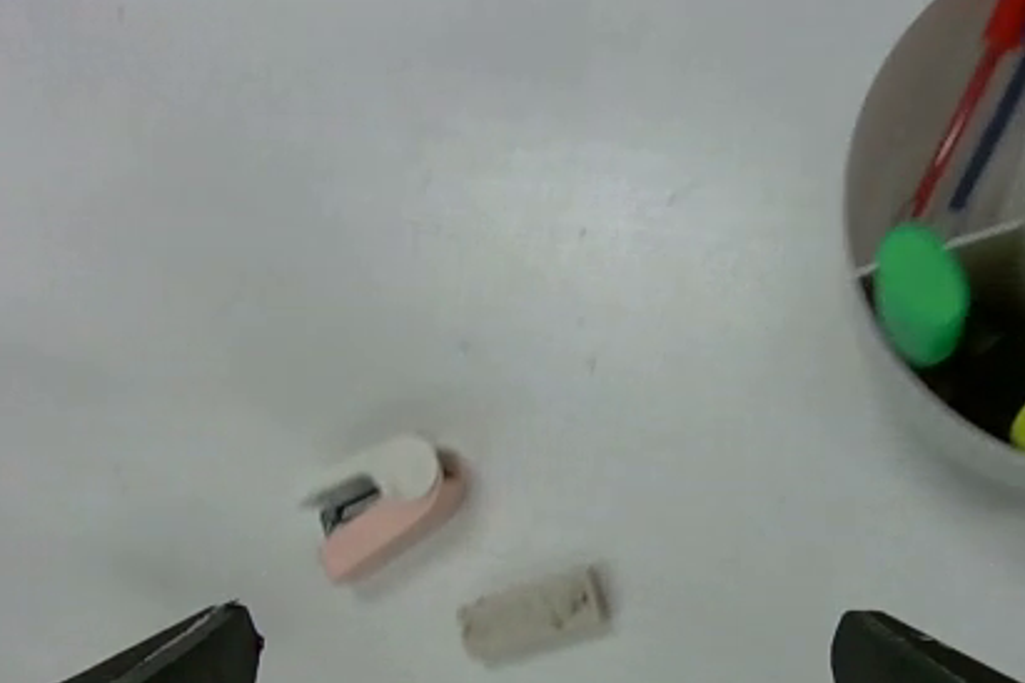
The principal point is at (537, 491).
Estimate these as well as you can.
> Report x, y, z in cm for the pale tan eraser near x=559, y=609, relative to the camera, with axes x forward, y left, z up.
(35.6, -0.8, -4.2)
